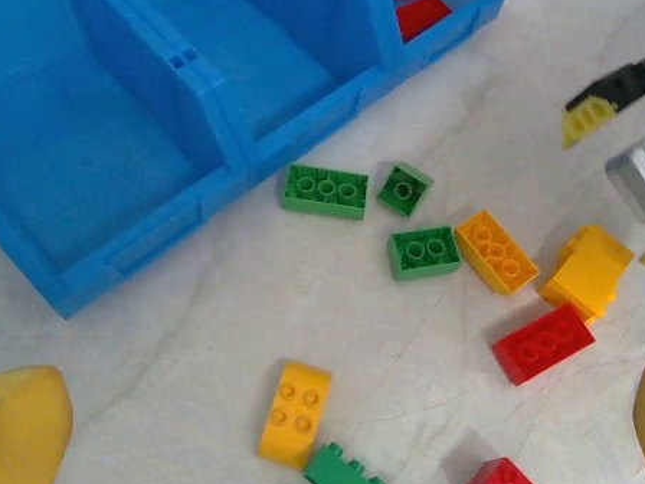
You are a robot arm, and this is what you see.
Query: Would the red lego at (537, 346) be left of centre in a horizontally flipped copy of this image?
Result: Yes.
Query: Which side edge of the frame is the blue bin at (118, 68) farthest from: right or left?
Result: Right.
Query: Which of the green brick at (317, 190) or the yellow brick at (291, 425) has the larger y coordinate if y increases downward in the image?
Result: The yellow brick.
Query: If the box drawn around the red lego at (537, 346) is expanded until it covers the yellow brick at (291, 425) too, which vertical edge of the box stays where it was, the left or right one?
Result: Right.
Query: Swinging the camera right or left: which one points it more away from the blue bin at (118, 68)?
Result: Right.
